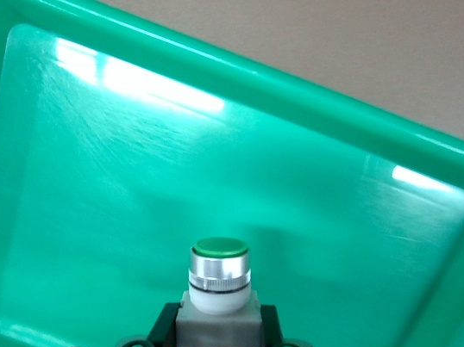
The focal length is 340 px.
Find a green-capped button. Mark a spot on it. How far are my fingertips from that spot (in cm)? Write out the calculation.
Where the fingertips would meet: at (219, 336), depth ≈ 16.4 cm
Green-capped button: at (219, 247), depth ≈ 14.9 cm
Forward = object depth - fingertip depth = 14.9 - 16.4 = -1.5 cm
Right of the fingertips ≈ 0.1 cm
Down from the fingertips ≈ -4.6 cm
Straight-line distance = √(forward² + right² + down²) = √((-1.5)² + 0.1² + (-4.6)²) = 4.8 cm
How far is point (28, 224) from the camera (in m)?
0.219
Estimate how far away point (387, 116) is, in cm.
16.6
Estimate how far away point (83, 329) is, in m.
0.237
